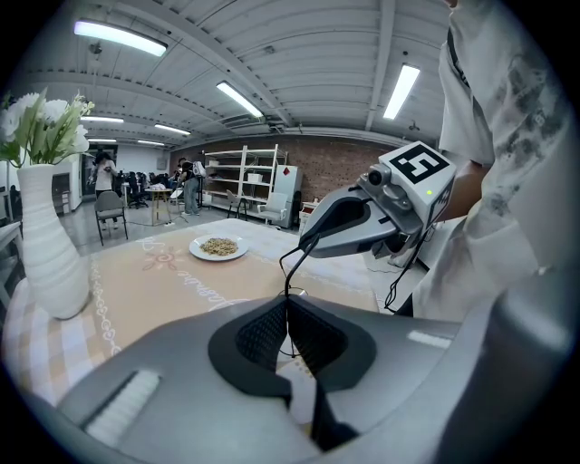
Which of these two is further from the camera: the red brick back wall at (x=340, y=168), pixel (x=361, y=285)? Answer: Farther: the red brick back wall at (x=340, y=168)
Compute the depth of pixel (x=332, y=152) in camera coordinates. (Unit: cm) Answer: 320.1 centimetres, roughly.
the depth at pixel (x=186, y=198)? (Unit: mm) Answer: Around 3079 millimetres.
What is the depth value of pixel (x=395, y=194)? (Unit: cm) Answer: It's about 12.6 centimetres away.
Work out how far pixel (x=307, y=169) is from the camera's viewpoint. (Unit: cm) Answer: Maybe 351.7 centimetres.
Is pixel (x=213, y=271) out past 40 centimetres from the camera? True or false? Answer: False.
